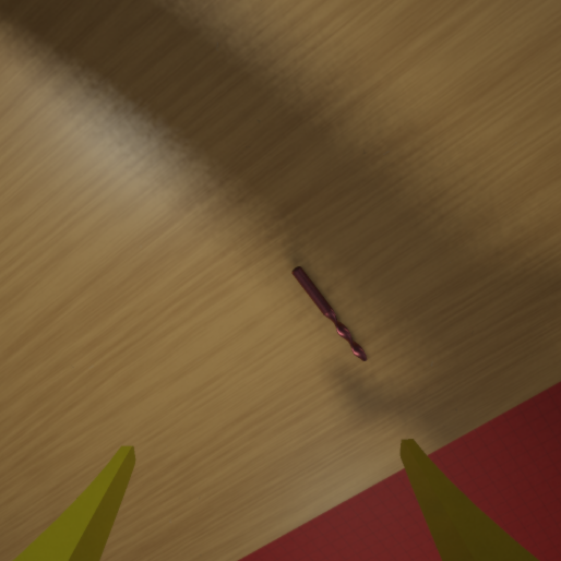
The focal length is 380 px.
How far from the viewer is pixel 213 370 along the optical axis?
14.00 inches

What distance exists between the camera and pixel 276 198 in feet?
1.02

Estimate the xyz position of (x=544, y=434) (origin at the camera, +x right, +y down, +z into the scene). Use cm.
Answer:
(86.2, 50.6, 124.6)

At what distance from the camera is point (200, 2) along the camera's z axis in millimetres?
271

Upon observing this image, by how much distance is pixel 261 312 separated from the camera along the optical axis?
340 mm

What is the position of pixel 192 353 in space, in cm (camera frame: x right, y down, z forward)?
(-8.3, 6.8, 35.0)

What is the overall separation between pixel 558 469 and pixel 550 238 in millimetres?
1373

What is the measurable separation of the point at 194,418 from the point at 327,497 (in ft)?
0.55

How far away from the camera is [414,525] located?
1346mm

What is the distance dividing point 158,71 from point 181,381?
265 mm

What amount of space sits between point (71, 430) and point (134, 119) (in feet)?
0.99

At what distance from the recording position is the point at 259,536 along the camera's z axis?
0.42 meters

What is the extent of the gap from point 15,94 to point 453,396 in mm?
458

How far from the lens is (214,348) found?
1.145 feet

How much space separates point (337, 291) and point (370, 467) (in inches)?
7.77

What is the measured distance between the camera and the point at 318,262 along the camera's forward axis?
0.33 meters

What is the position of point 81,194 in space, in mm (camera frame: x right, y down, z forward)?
(-164, -70, 307)

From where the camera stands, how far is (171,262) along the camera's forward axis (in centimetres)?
32.5
